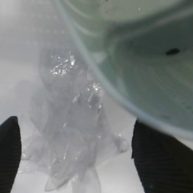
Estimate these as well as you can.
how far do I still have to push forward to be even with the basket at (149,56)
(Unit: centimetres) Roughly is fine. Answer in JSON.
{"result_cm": 3}
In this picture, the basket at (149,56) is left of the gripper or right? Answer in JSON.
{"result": "right"}
